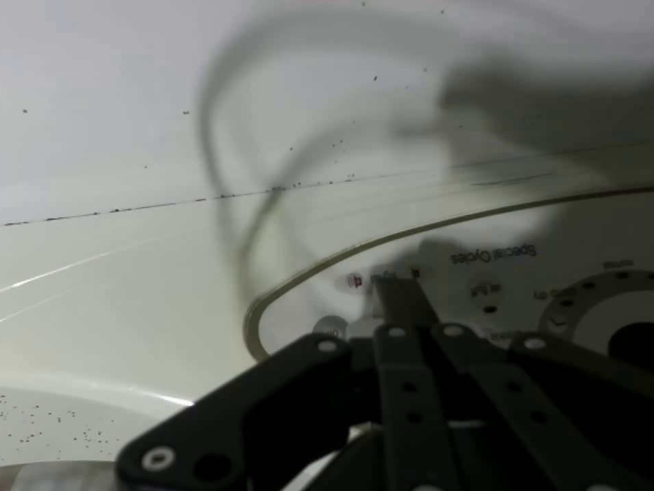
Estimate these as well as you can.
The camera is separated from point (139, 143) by 9in.
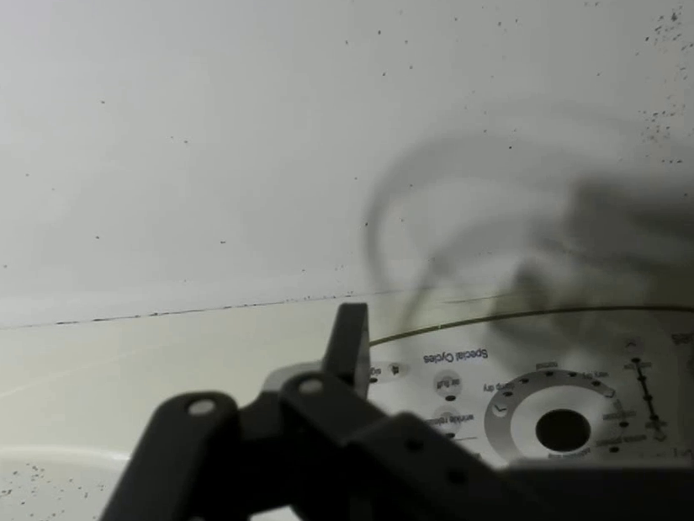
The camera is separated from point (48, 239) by 15in.
